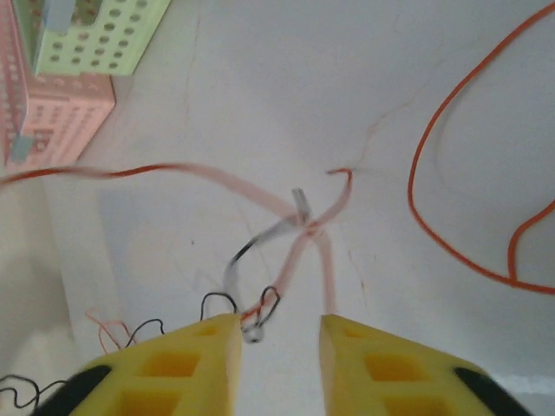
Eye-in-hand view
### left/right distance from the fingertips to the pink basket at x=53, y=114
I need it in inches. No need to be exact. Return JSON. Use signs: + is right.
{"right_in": -9}

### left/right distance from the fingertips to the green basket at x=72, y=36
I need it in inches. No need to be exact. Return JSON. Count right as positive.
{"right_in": -6}

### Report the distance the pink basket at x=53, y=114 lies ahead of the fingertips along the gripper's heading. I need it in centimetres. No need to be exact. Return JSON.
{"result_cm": 27}

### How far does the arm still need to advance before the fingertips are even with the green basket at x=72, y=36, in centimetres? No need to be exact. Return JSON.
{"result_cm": 22}

